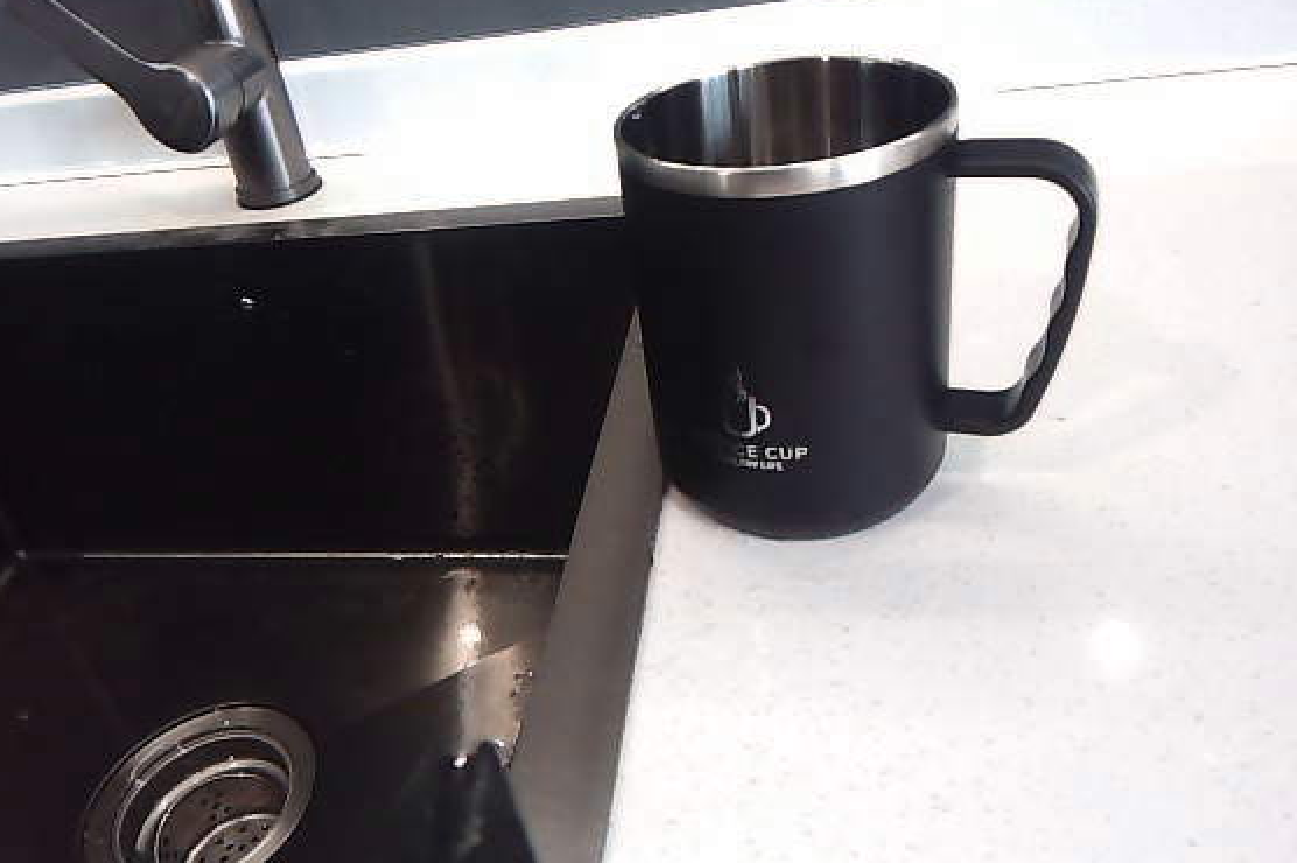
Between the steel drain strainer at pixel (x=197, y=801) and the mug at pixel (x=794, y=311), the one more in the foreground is the mug.
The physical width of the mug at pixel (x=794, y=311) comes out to 4.4 inches.
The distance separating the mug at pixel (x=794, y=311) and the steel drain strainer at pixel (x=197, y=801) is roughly 13.7 inches.
